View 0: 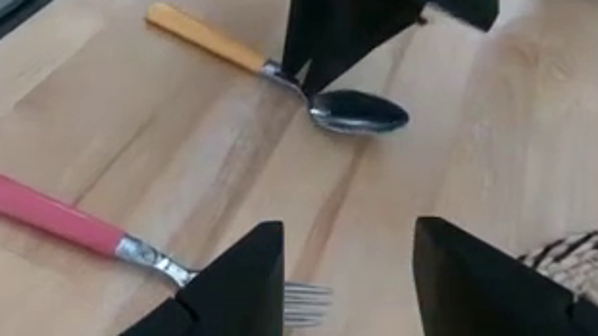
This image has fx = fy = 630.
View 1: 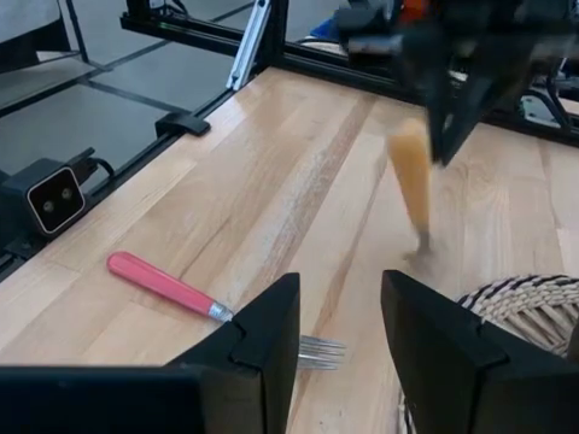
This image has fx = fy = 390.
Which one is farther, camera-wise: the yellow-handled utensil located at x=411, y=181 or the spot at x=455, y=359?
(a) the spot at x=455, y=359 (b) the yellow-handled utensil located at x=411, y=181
b
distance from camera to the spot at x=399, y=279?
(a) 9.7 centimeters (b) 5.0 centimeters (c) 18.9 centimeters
a
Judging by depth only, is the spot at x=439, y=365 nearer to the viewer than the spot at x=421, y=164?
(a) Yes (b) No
a
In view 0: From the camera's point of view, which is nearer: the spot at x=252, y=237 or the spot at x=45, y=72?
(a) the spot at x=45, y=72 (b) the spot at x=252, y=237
b
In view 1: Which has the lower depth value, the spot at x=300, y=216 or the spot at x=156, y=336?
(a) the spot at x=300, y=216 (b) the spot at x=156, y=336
b
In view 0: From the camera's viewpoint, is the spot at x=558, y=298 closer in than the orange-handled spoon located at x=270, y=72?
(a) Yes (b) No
a
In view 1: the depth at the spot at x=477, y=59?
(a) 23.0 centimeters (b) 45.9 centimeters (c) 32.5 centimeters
a
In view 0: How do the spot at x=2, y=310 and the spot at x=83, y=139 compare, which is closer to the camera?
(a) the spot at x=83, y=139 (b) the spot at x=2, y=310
b
